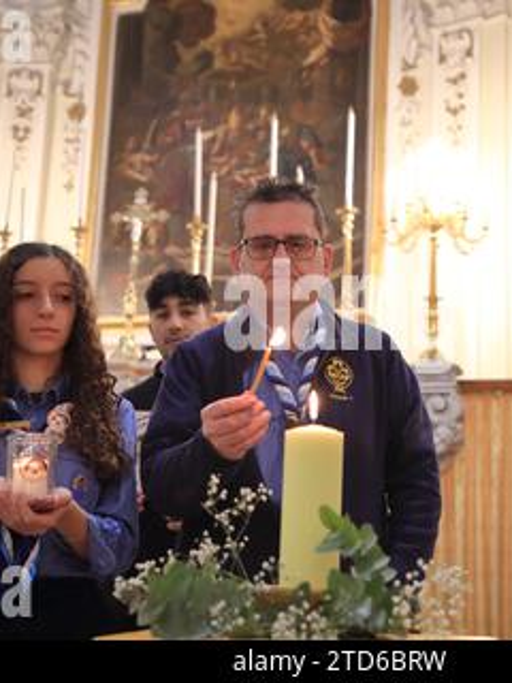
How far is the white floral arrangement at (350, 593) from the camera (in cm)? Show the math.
Edges: (117, 580), (462, 578)
True size ≈ 31.7 cm
Size in the image = sqrt((462 - 117)^2 + (580 - 578)^2) = 345 px
Focal length ≈ 980 px
Distance = focal length * true size / size in the image = 980 * 31.7 / 345 = 90.0 cm
